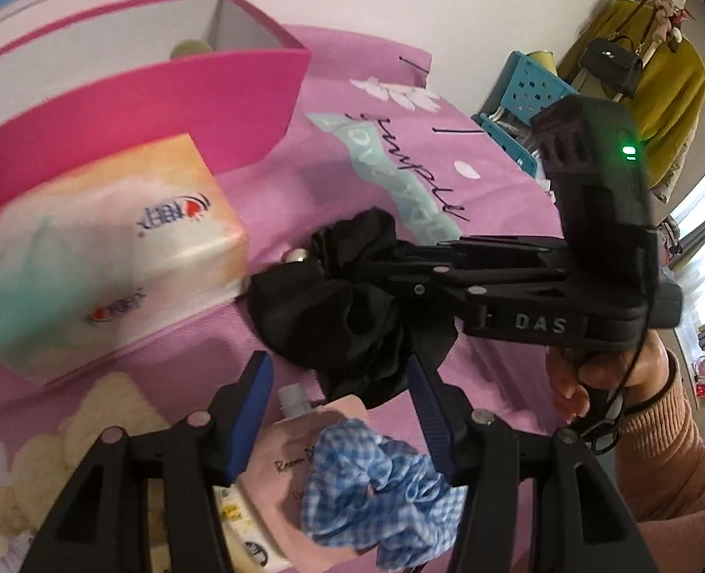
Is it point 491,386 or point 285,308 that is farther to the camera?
point 491,386

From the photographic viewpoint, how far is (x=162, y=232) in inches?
3.86

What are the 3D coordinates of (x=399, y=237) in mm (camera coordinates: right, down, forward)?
(34, -35, 217)

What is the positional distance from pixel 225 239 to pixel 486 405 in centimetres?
17.6

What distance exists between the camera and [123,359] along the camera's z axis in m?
0.12

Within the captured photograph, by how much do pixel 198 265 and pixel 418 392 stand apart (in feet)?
0.31

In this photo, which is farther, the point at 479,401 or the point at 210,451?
the point at 479,401

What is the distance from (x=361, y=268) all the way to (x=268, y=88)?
120 millimetres

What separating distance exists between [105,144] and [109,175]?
1.02 inches

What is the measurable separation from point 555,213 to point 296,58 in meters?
0.37

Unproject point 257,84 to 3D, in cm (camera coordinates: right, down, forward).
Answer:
(-5.3, -11.5, 14.2)

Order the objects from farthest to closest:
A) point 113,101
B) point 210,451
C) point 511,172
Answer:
point 511,172 > point 113,101 > point 210,451

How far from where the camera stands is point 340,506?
3.59 inches

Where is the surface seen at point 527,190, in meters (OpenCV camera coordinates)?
(0.232, -0.125, 0.344)

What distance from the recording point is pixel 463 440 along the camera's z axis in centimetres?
7.1

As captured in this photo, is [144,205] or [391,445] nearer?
[144,205]

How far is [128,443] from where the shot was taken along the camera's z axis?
0.195 ft

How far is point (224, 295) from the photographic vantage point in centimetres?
13.9

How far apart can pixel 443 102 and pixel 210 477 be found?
1.687 feet

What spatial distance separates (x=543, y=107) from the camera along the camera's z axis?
0.55 meters

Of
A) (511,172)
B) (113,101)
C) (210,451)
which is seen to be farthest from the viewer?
(511,172)

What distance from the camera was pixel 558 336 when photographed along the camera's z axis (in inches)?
3.56

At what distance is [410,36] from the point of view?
0.38m
